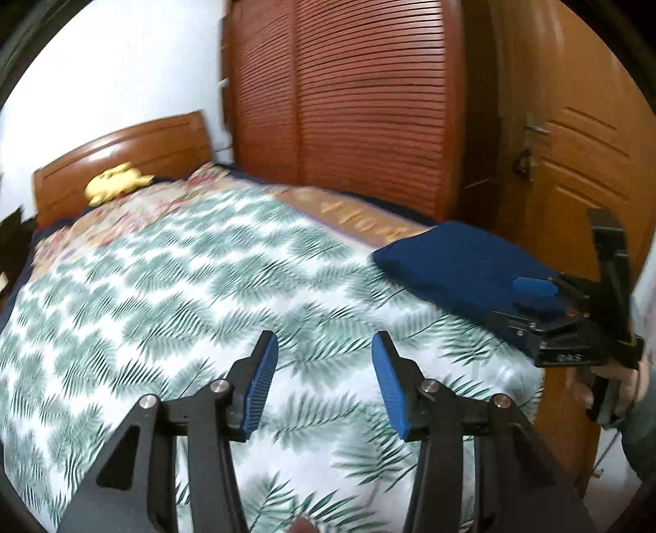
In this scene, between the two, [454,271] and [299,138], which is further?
[299,138]

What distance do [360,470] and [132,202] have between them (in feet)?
5.06

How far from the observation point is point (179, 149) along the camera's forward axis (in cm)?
143.6

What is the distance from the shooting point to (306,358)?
335 mm

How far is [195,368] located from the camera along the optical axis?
314 millimetres

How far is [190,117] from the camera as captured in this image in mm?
1426

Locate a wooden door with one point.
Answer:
[574, 164]

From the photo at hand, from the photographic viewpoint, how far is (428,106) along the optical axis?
0.55 meters

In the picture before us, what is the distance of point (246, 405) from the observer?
0.235 ft

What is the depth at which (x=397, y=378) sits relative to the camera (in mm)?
82

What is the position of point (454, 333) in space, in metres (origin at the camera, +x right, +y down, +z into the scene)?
(0.183, 0.087, 0.321)

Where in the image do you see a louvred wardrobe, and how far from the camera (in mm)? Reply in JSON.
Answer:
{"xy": [361, 103], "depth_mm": 699}

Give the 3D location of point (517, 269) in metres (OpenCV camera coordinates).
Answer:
(0.336, -0.007, 0.351)

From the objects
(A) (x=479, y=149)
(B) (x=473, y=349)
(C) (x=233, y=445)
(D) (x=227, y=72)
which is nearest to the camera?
(C) (x=233, y=445)

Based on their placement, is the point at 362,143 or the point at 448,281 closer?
the point at 448,281

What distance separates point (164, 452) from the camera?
5.0 centimetres

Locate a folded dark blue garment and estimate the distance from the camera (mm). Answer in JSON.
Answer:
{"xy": [463, 263], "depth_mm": 380}

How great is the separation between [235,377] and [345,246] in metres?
0.49

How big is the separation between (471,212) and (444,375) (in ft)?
2.22

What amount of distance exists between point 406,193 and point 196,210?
2.493 feet
